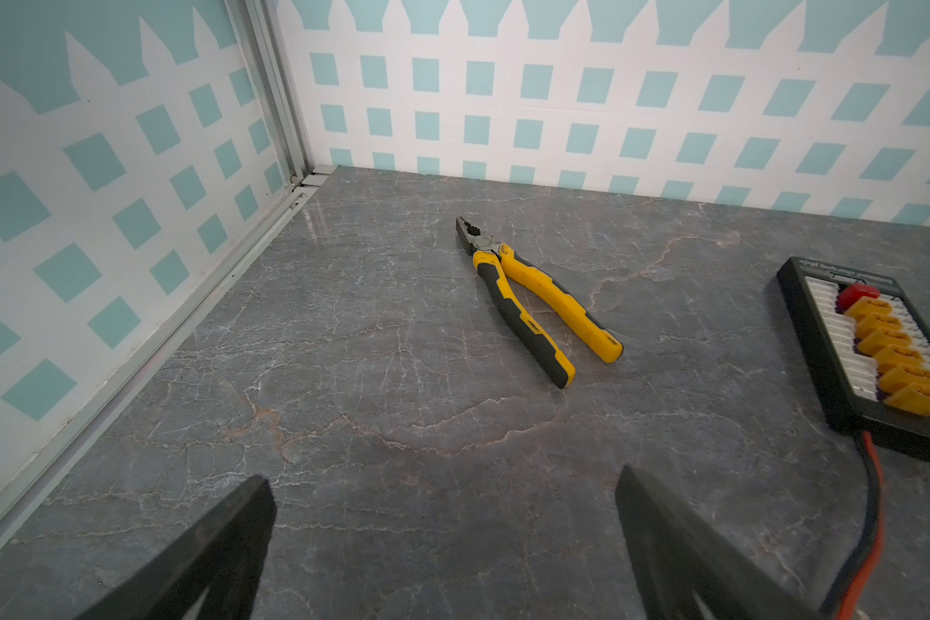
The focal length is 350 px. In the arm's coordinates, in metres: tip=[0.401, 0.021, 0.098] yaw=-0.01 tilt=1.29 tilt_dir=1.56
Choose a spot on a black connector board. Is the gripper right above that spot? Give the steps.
Black connector board: at (809, 278)
Spot straight below the gripper: (445, 576)
Gap right in the image ≈ 0.280 m
Gap up in the image ≈ 0.169 m
Image right, in the arm's axes = (cos(yaw), sin(yaw)) = (cos(-0.01), sin(-0.01)) = (1.000, -0.010)
Image up, in the arm's axes = (-sin(yaw), cos(yaw)) = (0.010, 1.000)
Move = gap right · image right + gap up · image up = 0.280 · (1.000, -0.010) + 0.169 · (0.010, 1.000) = (0.282, 0.166) m
Target = tip + move = (0.401, 0.021) + (0.282, 0.166) = (0.683, 0.187) m
Distance to move = √(0.282² + 0.166²) = 0.327 m
Lined up (within 0.02 m)? 0.327 ≥ 0.02, so no
